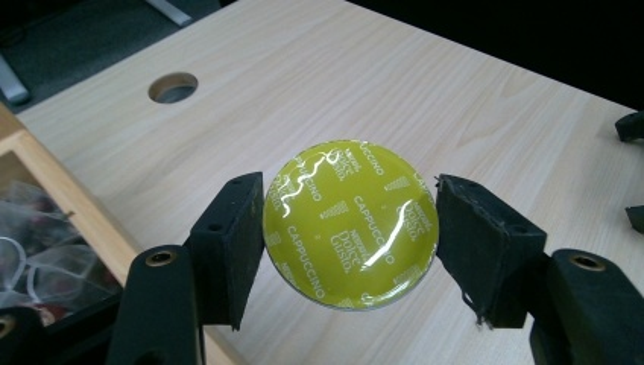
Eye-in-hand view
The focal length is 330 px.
Q: Tell me if the yellow-green coffee capsule at column 351, row 222 is farther away than the point at column 138, row 28.
(A) Yes
(B) No
A: B
Q: the camera and the point at column 621, row 117 less than 20 inches apart?
(A) No
(B) Yes
A: B
Q: Which one is closer up, the point at column 495, row 291 or the point at column 49, row 184?
(A) the point at column 49, row 184
(B) the point at column 495, row 291
A: B
